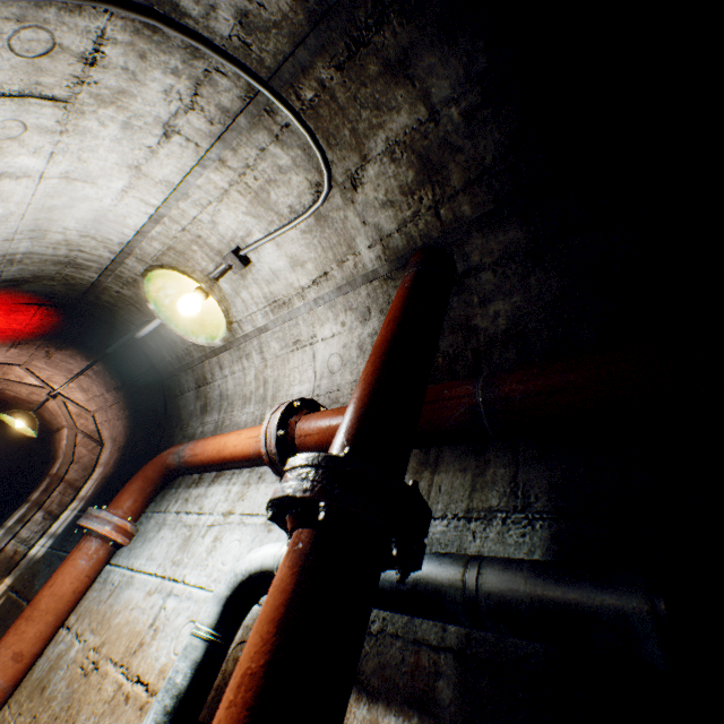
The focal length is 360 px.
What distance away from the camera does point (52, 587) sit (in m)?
2.04

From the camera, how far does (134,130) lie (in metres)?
1.46

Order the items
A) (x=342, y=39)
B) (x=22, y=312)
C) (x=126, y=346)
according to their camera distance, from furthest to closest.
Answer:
(x=126, y=346)
(x=22, y=312)
(x=342, y=39)

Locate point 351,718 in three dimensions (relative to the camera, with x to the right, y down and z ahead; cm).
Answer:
(-3, 87, 89)

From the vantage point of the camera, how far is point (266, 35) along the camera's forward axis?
121 cm

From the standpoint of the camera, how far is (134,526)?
90.9 inches

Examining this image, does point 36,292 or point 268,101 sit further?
point 36,292

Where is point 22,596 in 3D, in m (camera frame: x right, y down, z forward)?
(-2.56, 1.77, 2.73)

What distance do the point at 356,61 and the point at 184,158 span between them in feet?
2.87

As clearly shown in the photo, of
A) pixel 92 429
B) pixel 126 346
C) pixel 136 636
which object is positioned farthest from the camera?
pixel 92 429

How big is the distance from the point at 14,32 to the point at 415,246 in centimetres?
139

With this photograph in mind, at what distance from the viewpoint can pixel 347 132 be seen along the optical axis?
1494 millimetres

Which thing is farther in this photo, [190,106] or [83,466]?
[83,466]

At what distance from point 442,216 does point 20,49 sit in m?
1.42

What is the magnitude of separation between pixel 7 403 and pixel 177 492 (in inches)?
201

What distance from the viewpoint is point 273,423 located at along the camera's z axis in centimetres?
163

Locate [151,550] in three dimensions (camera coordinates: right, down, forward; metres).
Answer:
(-1.20, 1.08, 2.07)

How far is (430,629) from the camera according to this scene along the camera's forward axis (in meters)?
0.92

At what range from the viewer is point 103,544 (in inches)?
87.6

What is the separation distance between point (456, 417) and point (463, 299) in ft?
1.99

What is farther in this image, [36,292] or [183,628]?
[36,292]

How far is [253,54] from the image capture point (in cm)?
126

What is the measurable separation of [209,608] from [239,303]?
1724mm
